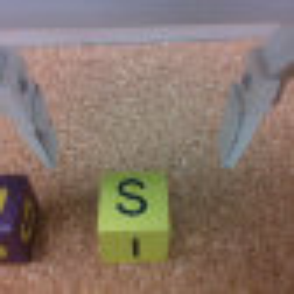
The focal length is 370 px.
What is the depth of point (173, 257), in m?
0.20
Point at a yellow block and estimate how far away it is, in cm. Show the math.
Location: (134, 218)
Edge pixels: (134, 173), (134, 260)
Size in the image = 260 − 173 = 87 px
Physical size ≈ 4.4 cm
Depth = focal length × physical size / size in the image = 370 × 4.4 / 87 = 18.7 cm
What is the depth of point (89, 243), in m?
0.20
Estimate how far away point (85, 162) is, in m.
0.24
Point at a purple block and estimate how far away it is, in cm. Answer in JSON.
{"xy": [15, 218], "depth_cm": 17.2}
